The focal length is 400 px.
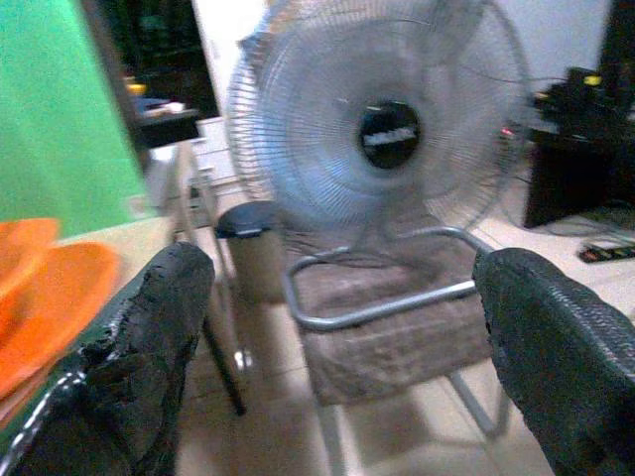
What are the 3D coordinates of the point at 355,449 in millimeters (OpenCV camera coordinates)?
(82, 448, 829)

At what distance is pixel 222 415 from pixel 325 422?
26.4 cm

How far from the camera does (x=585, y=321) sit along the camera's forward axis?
6.5 centimetres

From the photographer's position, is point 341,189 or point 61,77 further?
point 341,189

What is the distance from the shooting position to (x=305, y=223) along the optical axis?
64.8cm

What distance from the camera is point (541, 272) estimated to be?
0.078 m

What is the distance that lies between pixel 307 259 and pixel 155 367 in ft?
2.327

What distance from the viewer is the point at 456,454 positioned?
2.619 ft

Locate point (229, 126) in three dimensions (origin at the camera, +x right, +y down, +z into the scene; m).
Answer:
(-0.122, -0.151, 0.562)

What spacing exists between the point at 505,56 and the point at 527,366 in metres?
0.549

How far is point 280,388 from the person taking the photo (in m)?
0.977

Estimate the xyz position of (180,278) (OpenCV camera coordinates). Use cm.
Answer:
(-2.8, 0.9, 8.1)

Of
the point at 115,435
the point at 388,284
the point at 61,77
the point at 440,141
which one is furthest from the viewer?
the point at 388,284

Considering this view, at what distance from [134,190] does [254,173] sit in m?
0.182

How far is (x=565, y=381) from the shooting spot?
0.221 feet

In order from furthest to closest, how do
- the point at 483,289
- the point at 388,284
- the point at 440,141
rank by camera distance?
the point at 388,284, the point at 440,141, the point at 483,289

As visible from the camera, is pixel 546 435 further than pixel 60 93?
No

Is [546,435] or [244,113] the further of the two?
[244,113]

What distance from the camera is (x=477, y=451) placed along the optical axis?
796 mm

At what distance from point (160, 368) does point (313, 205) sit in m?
0.549

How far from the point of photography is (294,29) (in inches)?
20.59

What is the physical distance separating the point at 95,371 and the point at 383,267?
2.218ft

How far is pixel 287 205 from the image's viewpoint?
0.617m
